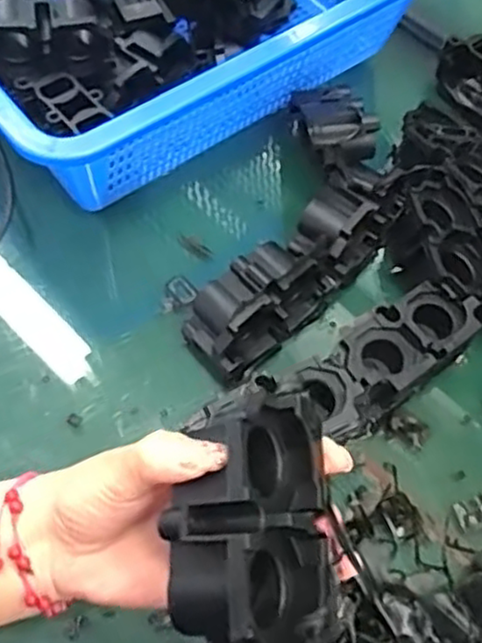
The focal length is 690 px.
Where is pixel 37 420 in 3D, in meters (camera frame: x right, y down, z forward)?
(-0.131, 0.063, 0.454)

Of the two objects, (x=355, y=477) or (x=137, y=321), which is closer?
(x=355, y=477)

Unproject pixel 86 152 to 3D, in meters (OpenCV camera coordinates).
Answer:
(-0.091, -0.100, 0.406)

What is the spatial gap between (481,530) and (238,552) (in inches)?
9.63

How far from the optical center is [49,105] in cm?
50.9

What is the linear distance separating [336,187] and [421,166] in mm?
67

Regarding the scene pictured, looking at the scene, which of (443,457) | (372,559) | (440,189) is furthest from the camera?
(440,189)

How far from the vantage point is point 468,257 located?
19.45 inches

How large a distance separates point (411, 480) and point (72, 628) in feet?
0.718

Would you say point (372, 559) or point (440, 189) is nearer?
point (372, 559)

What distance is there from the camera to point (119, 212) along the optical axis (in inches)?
21.31

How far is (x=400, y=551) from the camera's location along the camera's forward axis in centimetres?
42.7

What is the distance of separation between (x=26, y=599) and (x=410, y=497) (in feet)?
0.771

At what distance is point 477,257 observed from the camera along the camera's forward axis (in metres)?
0.492

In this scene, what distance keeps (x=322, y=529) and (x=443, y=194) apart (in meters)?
0.305

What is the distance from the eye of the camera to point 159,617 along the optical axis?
403mm

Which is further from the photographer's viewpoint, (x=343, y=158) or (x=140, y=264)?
(x=140, y=264)

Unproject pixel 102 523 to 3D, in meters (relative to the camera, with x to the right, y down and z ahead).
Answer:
(-0.059, 0.085, 0.302)

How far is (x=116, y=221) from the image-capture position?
544mm

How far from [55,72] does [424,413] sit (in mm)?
375

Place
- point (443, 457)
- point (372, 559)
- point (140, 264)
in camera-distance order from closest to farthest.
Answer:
point (372, 559)
point (443, 457)
point (140, 264)

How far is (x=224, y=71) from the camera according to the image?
44.3 cm

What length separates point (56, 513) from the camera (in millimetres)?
313
